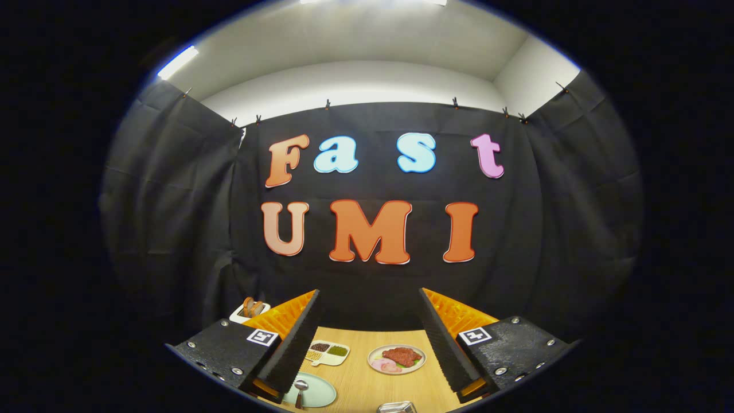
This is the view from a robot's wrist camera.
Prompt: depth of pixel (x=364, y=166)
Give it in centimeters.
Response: It's 87.7 cm away.

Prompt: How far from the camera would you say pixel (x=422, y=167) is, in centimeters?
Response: Depth: 84.0 cm.

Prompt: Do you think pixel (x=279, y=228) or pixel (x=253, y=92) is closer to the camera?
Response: Pixel (x=279, y=228) sits closer.

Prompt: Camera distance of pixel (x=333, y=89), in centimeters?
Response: I'd estimate 111.6 cm.

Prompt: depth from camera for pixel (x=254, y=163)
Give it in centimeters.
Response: Roughly 98.9 cm.

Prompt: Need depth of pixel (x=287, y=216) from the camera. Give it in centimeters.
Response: The depth is 88.6 cm.

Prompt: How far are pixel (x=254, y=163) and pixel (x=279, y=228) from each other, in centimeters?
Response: It comes to 53.6 cm.

